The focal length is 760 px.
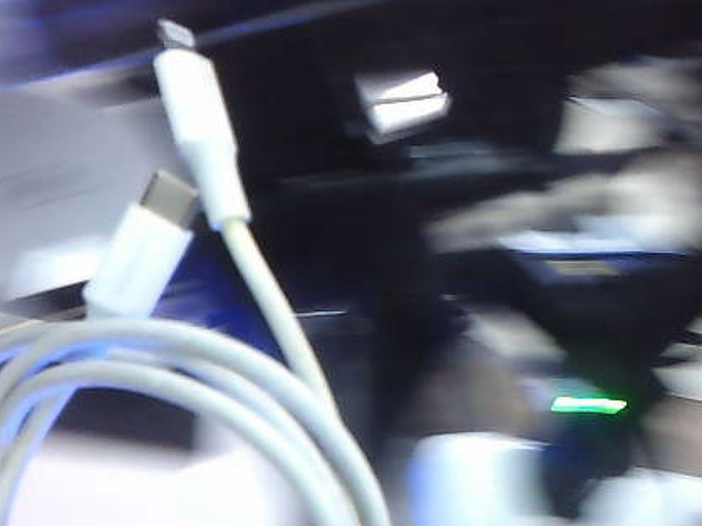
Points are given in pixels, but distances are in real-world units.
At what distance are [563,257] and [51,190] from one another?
863 mm

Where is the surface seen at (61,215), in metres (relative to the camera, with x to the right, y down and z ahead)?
(-0.201, -0.033, 0.561)

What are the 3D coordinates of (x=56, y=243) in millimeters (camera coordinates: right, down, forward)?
(-196, -12, 538)

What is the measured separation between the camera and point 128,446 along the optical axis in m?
0.45

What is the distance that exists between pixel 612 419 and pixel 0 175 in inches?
17.98

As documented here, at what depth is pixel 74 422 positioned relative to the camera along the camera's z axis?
448 millimetres

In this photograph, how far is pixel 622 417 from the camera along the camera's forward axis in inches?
17.69

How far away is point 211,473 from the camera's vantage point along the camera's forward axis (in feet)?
1.47

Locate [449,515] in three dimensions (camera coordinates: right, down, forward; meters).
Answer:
(0.063, 0.162, 0.479)

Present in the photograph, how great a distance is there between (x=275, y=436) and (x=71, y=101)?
64.9 centimetres

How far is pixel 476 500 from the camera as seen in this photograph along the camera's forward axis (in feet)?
1.63

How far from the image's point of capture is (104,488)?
16.55 inches

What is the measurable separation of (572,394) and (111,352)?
0.41m

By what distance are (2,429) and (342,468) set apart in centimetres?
5.4

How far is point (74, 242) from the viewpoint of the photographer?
0.54 metres

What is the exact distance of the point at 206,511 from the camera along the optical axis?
0.43 metres

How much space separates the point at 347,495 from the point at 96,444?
1.241 ft

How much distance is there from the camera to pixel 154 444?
0.45 m
